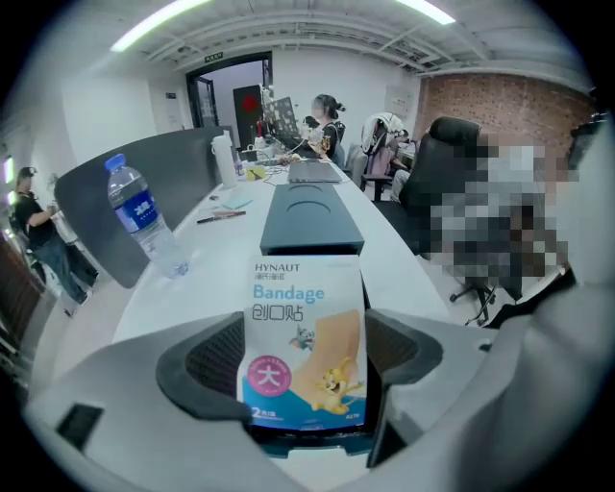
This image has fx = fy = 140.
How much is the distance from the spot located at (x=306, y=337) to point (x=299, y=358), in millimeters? 14
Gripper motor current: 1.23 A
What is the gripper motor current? 1.23 A
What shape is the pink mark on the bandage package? Round
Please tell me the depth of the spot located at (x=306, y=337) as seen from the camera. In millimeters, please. 75
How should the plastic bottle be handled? Grip it gently and keep it upright
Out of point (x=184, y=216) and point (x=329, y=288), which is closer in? point (x=329, y=288)
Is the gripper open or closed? Open, at least partly
